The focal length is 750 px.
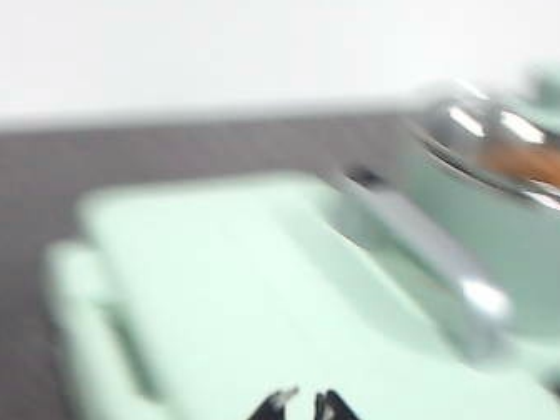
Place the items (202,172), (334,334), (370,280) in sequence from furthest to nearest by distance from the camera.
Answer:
(202,172)
(370,280)
(334,334)

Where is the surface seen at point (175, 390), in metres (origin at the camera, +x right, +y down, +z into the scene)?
(-0.043, 0.076, 0.315)

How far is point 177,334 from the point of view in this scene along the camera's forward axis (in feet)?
1.130

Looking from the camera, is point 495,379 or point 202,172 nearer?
point 495,379

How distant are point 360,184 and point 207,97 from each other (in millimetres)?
424

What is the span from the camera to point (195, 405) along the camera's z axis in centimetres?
30.7

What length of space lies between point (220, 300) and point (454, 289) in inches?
4.42

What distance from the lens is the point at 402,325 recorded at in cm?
36.6

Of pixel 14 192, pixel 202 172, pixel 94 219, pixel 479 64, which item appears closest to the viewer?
pixel 94 219

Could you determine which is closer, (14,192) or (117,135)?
(14,192)

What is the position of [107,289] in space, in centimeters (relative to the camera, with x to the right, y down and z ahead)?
(-8.7, 4.0, 38.5)

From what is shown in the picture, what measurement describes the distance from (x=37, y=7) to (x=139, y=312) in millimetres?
433

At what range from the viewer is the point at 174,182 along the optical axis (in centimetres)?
66.8

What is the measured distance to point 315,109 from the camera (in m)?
0.869

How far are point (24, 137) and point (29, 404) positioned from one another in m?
0.360

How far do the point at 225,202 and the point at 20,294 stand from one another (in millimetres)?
155

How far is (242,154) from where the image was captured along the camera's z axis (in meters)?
0.737

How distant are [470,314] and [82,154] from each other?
0.456 metres

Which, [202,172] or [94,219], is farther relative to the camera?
[202,172]

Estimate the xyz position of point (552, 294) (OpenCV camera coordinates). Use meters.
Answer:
(0.150, 0.046, 0.411)

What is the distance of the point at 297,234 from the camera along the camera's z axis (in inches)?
17.12

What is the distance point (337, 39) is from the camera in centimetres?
84.2

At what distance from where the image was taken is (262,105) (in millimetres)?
841
